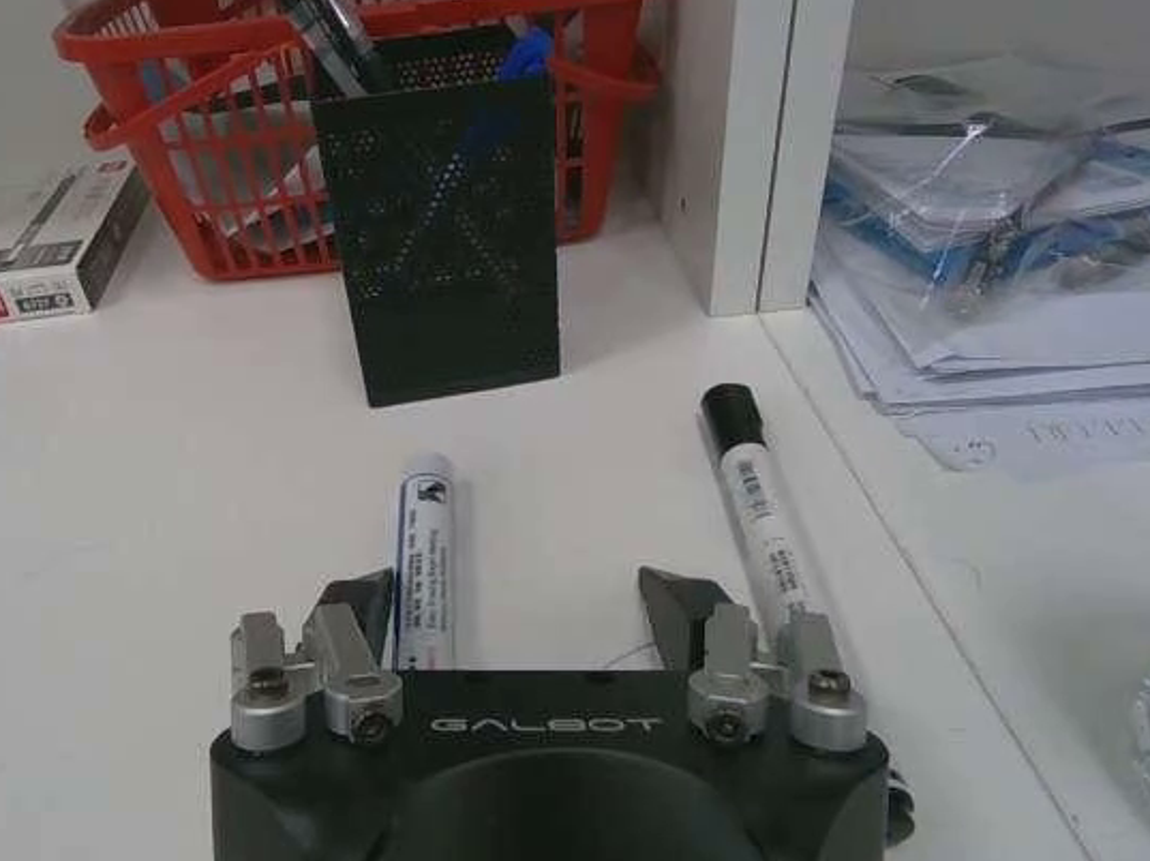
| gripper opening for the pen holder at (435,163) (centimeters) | 7 |
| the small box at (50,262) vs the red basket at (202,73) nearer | red basket |
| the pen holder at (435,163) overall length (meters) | 0.13 |
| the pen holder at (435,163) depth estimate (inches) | 10 |
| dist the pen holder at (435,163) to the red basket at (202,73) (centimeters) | 13 |
